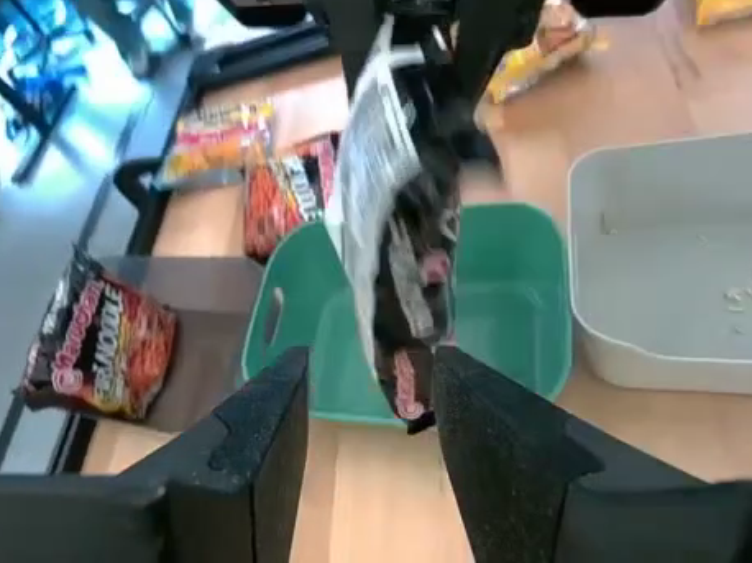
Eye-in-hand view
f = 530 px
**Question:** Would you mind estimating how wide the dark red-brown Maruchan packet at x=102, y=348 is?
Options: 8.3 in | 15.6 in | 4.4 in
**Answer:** 4.4 in

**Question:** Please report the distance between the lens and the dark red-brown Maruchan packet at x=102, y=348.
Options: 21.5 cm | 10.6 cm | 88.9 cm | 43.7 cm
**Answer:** 43.7 cm

